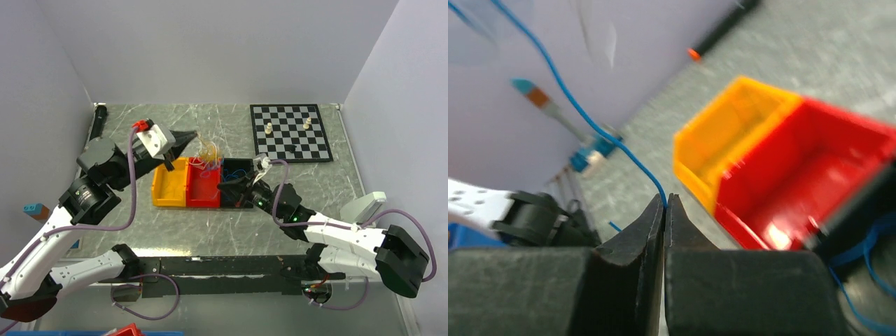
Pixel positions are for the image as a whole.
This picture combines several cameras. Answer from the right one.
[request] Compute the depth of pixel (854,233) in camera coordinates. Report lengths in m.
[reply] 0.249 m
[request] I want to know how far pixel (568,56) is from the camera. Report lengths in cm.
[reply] 60.8 cm
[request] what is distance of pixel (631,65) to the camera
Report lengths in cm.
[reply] 68.0 cm
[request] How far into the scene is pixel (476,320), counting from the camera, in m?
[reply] 0.029 m
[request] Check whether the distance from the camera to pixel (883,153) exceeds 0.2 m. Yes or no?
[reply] yes
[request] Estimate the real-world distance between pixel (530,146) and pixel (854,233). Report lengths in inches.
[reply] 25.8 in
